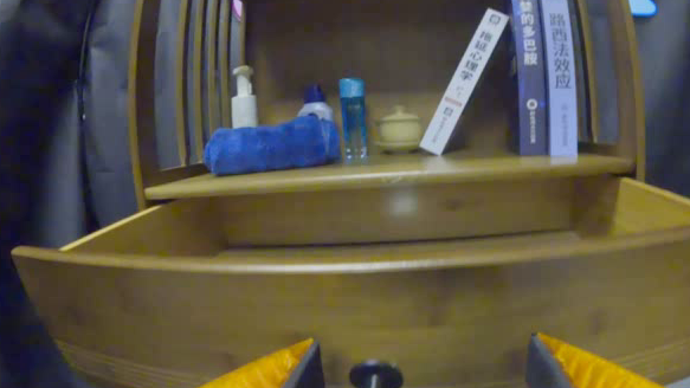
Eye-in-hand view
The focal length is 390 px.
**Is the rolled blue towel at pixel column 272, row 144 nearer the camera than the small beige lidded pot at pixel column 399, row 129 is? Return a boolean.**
True

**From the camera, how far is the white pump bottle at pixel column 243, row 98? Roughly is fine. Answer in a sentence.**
The camera is 60cm from the white pump bottle at pixel column 243, row 98.

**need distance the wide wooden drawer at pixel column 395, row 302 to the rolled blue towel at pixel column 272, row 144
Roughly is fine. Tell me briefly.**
About 35cm apart.

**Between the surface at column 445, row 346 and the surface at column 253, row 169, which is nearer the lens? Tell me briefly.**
Closer: the surface at column 445, row 346

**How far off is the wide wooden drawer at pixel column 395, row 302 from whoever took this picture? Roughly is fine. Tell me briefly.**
It's 15cm away.

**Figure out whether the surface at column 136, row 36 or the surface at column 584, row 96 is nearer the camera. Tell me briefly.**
The surface at column 136, row 36, I think.

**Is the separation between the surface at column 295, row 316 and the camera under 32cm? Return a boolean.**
True

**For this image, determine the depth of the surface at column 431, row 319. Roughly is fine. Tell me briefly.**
Roughly 15cm.

